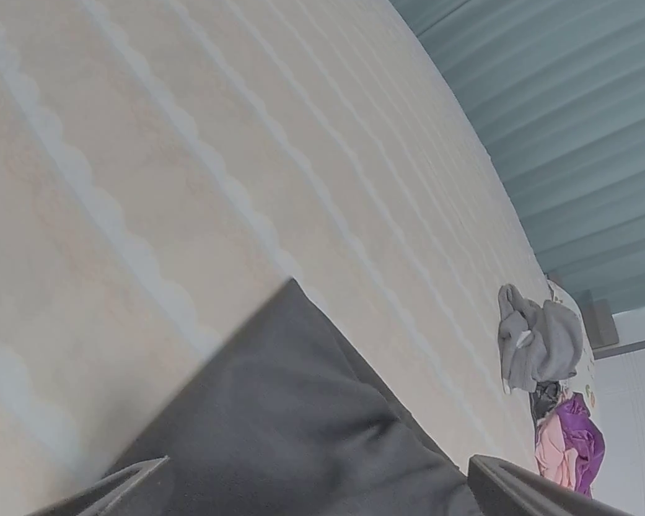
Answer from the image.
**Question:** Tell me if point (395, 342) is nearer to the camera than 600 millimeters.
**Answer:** Yes

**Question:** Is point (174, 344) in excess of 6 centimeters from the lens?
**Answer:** Yes

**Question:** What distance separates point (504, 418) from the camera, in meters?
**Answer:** Approximately 0.392 meters

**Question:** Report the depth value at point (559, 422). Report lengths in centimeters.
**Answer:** Approximately 48.3 centimeters

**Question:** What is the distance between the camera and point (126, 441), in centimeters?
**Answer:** Approximately 10.3 centimeters

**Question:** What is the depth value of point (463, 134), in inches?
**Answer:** Approximately 34.0 inches

